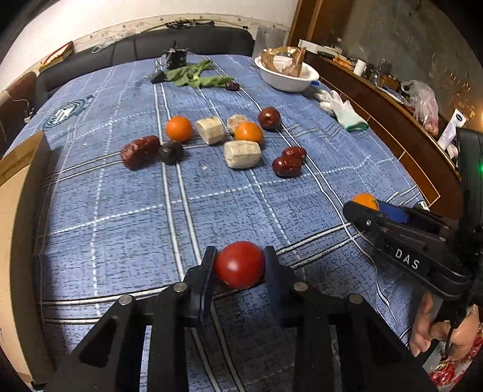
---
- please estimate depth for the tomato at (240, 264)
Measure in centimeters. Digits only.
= 10.3
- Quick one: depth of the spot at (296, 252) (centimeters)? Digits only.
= 14.0
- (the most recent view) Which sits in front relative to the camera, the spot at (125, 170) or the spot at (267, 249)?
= spot at (267, 249)
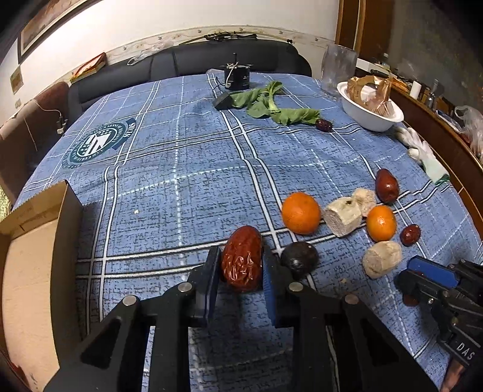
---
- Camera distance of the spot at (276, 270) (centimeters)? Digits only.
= 9.4
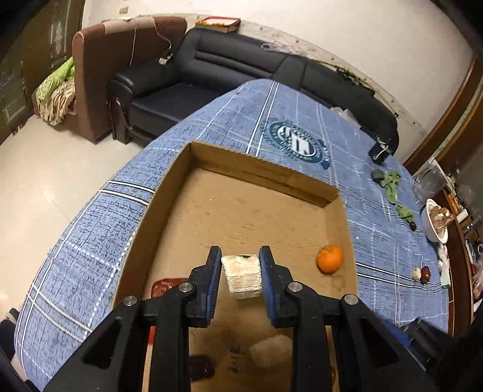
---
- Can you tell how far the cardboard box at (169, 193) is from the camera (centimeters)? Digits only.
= 17.4
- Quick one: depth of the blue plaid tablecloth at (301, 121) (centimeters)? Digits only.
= 40.7
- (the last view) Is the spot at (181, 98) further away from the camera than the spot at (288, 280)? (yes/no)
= yes
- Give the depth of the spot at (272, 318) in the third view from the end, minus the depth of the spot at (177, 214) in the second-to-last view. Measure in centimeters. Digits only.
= -4.2
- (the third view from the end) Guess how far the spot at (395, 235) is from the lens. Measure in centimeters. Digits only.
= 9.0
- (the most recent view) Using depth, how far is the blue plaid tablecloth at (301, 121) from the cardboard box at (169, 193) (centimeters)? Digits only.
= 37.4
